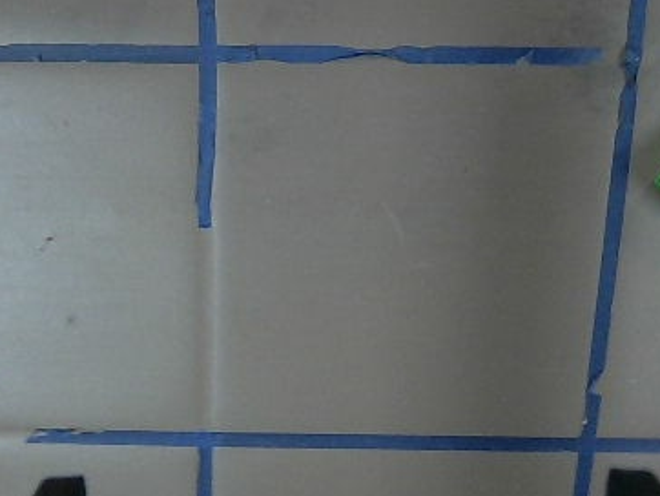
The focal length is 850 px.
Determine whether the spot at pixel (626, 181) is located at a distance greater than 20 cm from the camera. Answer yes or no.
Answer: yes
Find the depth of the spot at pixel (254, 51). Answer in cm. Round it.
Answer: 47 cm
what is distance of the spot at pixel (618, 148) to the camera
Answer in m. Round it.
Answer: 0.49 m
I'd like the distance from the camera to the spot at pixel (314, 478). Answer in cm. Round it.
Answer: 55 cm
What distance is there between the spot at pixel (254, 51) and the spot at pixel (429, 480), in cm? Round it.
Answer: 29 cm
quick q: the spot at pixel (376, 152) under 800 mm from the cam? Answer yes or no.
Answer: yes
